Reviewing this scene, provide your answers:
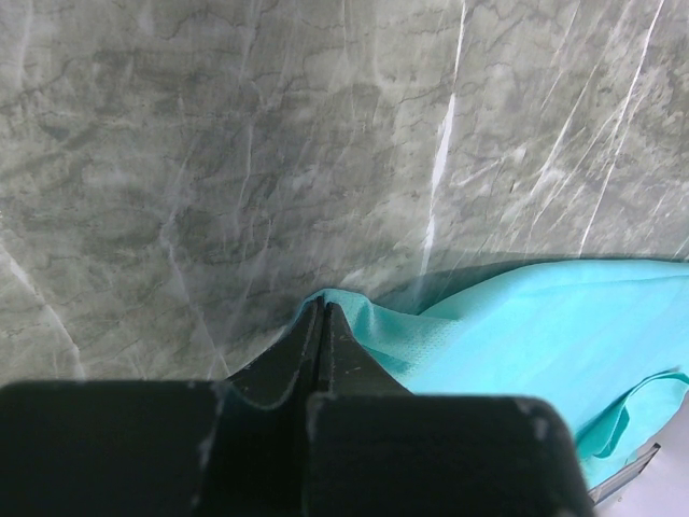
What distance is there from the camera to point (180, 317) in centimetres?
12.7

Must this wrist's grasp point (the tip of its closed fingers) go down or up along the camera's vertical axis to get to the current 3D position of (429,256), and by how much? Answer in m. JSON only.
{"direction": "up", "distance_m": 0.019}

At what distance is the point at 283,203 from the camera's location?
124 mm

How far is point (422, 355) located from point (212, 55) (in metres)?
0.131

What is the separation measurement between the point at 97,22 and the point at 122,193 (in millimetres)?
36

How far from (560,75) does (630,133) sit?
6.7 cm

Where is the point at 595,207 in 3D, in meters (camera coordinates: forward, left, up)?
(0.210, -0.127, 0.027)

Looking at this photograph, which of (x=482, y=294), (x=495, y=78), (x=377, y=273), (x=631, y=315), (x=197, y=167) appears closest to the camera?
(x=197, y=167)

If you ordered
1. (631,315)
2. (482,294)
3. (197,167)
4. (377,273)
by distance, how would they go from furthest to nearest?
(631,315) > (482,294) > (377,273) > (197,167)

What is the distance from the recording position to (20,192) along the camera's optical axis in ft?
0.299

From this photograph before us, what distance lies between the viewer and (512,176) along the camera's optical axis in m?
0.167

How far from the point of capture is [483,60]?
0.132 meters

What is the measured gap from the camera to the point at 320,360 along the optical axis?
9.7cm

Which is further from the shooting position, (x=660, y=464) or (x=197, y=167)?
(x=660, y=464)

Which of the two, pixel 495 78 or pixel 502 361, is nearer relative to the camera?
pixel 495 78

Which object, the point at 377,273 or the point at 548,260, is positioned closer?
the point at 377,273

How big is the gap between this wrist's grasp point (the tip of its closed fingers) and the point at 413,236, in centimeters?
4.3

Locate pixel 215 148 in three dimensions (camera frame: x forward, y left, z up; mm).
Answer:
(106, 32, 29)

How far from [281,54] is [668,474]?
37.26 inches

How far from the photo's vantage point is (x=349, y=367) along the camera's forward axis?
8.8 centimetres

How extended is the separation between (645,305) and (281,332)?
0.276 metres

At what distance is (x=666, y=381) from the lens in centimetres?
44.1

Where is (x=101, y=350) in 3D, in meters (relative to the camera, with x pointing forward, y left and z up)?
(0.120, 0.069, -0.026)

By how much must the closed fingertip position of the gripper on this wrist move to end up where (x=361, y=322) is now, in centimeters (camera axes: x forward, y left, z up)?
(1.2, -1.3, -0.6)

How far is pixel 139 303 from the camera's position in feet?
0.387

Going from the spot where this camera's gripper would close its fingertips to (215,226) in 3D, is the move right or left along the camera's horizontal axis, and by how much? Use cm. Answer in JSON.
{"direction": "left", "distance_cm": 3.0}

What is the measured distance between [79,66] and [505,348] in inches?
8.58
